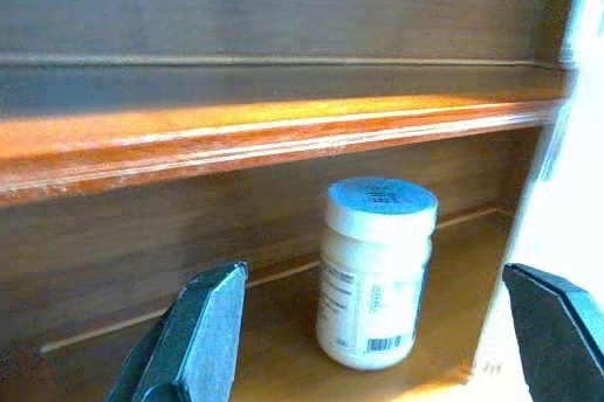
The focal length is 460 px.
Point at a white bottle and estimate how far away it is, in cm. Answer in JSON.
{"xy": [376, 247], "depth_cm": 26.5}
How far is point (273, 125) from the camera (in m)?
0.182
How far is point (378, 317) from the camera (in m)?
0.283
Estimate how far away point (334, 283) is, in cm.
28.6
